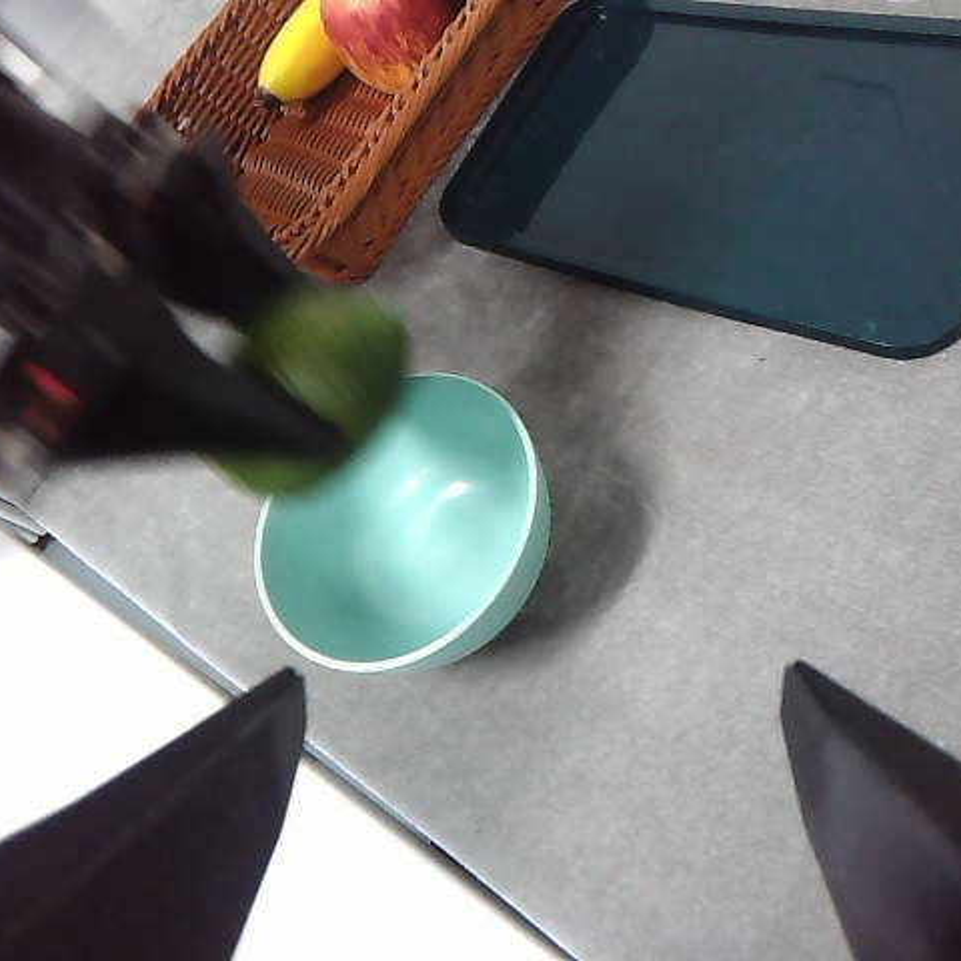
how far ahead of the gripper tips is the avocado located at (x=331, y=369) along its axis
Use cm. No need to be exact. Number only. 15
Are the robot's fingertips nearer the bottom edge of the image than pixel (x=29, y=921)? no
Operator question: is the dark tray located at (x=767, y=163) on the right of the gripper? yes
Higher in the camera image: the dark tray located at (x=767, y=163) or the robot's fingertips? the dark tray located at (x=767, y=163)
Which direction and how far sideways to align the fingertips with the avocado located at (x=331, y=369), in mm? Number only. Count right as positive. -62
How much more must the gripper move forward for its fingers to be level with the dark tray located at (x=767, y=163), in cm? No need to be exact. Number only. 32
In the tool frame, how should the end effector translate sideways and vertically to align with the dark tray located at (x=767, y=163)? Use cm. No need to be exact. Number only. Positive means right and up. (10, 6)
